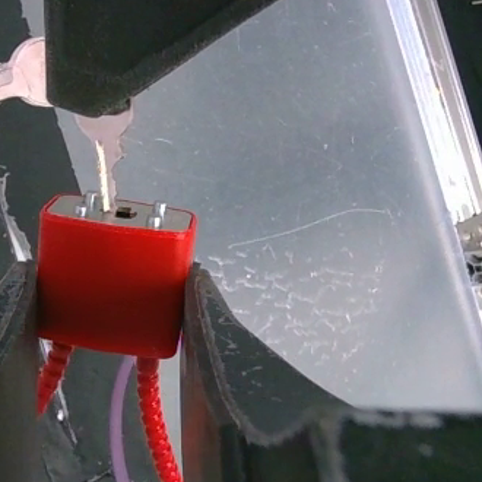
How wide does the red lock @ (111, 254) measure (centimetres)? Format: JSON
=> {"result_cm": 3.1}
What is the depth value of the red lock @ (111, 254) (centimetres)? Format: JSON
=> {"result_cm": 13.1}
